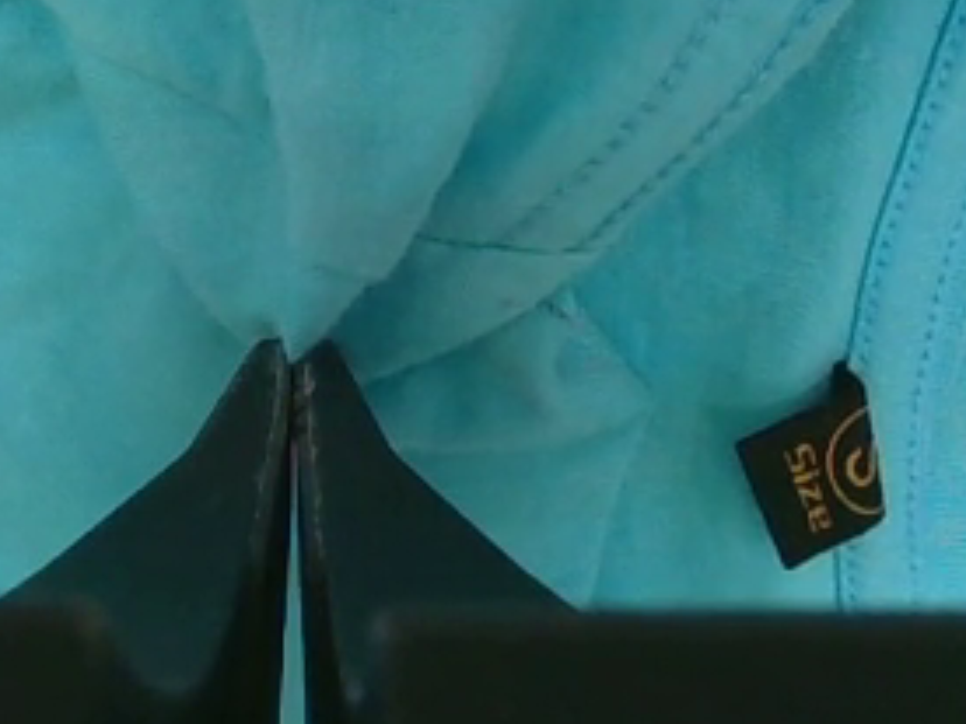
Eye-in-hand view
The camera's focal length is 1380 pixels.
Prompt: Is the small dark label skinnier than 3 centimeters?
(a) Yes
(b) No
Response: (a) Yes

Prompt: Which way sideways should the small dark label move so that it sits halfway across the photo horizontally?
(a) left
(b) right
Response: (a) left

